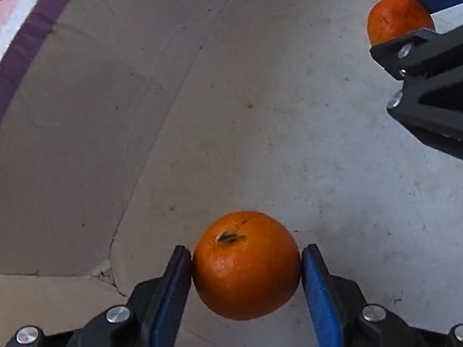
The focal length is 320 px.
Give me the width of the orange near <247, 256>, please.
[a] 3.8cm [b] 6.0cm
Answer: a
What distance separates the orange near <247, 256> from the camera?
[a] 6.7cm [b] 4.5cm [c] 9.8cm [d] 3.1cm
Answer: c
